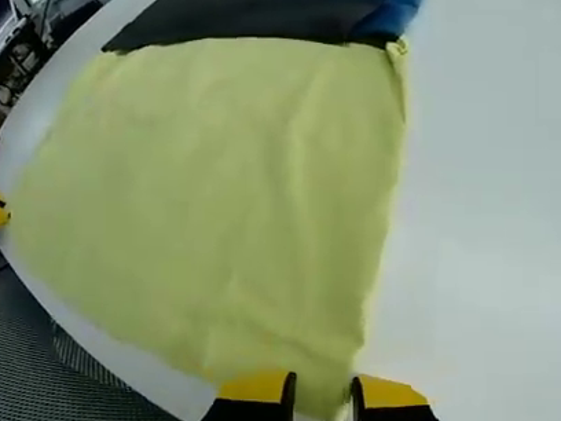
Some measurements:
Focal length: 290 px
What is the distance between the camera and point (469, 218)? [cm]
Point (469, 218) sits about 12.7 cm away.
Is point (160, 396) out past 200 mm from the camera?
no
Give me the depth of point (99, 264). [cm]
15.7 cm from the camera.
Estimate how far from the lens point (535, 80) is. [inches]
That's 6.3 in.
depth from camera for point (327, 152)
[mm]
I'd say 156 mm.
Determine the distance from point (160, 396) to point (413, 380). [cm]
The distance is about 12.7 cm.
